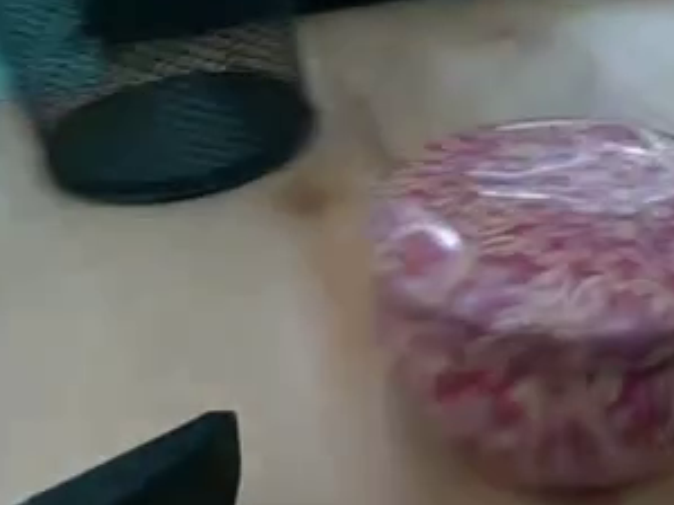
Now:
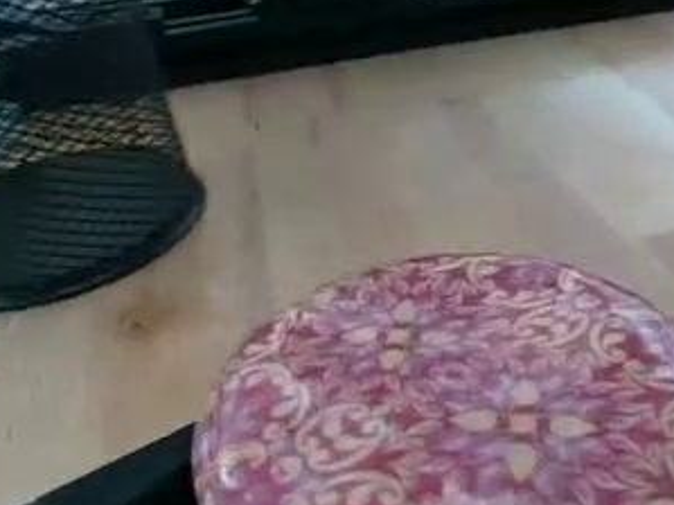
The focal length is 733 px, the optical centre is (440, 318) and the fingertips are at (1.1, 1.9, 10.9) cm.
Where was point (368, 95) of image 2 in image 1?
[430, 28]
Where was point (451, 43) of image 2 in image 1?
out of view
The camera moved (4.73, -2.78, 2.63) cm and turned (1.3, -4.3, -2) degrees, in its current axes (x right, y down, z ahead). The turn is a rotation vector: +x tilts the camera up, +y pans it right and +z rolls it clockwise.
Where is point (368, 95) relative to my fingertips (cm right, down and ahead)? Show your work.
Match in image 1: (430, 28)
Lens distortion: small
Without the rotation = (430, 28) rotated by (-1.3, 4.3, 2) degrees = (495, 47)
Disparity in x = 495 - 368 = 127 px
Pixels from centre = 495 - 440 = 55 px
Depth = (focal length * move right - pixels from centre * move ahead) / disparity = (733 * 4.73 - 55 * 2.63) / 127 = (3467.09 - 144.65) / 127 = 3322.44 / 127 = 26.2 cm
Right of the camera = (x - centre x) * depth / focal length = (368 - 440) * 26.2 / 733 = -2.6 cm
Down from the camera = (y - centre y) * depth / focal length = (95 - 318) * 26.2 / 733 = -8.0 cm
Offset = (right, down, depth) - fingertips = (-2.6, -8.0, 26.2) - (1.1, 1.9, 10.9) = (-3.7, -9.9, 15.3) cm
Is that point where the fingertips would close? no
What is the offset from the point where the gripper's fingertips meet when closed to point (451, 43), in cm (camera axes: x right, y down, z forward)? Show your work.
Match in image 1: out of view, so can't triangulate
Depth ~ 31.2 cm
Right of the camera = (x - centre x) * depth / focal length = (451 - 440) * 31.2 / 733 = 0.5 cm
Down from the camera = (y - centre y) * depth / focal length = (43 - 318) * 31.2 / 733 = -11.7 cm
Offset = (right, down, depth) - fingertips = (0.5, -11.7, 31.2) - (1.1, 1.9, 10.9) = (-0.6, -13.6, 20.3) cm
Is that point where the fingertips would close? no
